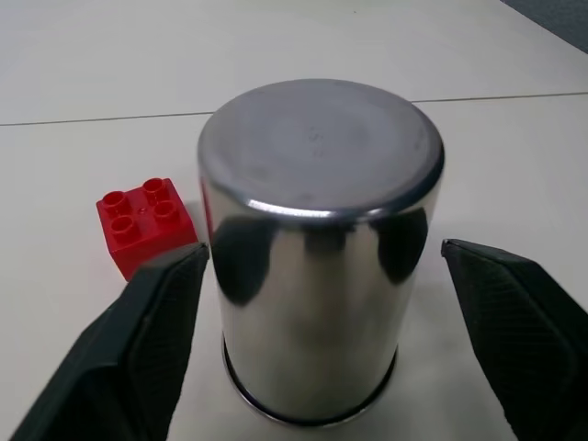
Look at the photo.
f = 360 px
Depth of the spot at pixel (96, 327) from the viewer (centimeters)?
6.1 centimeters

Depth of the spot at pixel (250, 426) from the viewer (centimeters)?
9.9 centimeters

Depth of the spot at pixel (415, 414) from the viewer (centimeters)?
9.8 centimeters

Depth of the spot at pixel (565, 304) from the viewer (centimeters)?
6.3 centimeters

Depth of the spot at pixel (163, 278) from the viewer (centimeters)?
7.0 centimeters

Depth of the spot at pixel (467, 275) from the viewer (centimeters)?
8.7 centimeters

